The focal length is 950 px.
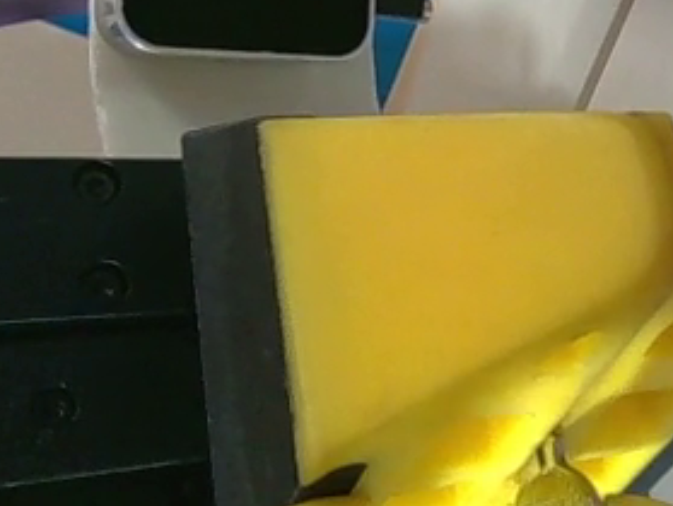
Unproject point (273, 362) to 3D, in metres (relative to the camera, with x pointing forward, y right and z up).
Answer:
(0.088, -0.005, -0.010)

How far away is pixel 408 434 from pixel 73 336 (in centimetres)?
6.7

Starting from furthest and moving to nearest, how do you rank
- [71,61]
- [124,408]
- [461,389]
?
[71,61] > [124,408] > [461,389]

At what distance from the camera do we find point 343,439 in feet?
0.27

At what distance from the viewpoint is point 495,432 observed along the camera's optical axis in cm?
8.9

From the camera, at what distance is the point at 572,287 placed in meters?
0.08

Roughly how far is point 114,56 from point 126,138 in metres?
0.01

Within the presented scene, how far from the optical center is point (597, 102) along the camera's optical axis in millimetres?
653

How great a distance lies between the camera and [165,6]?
151 mm

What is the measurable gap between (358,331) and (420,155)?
17mm

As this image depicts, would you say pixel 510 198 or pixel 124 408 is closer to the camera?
pixel 510 198

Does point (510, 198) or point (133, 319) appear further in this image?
point (133, 319)

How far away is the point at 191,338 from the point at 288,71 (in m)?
0.05

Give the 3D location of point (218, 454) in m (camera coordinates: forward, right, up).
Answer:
(0.106, -0.012, -0.022)

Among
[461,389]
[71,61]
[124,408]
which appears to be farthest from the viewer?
[71,61]

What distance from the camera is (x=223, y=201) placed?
10.0 cm

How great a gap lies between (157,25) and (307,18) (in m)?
0.02

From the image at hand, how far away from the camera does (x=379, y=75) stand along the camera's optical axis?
70.6 cm

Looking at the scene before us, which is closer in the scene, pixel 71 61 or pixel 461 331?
pixel 461 331

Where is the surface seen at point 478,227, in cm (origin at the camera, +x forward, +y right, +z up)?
(8.5, 1.3, 0.2)

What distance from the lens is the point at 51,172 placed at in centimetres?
13.9

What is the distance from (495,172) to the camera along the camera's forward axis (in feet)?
0.28

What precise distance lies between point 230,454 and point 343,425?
23 millimetres
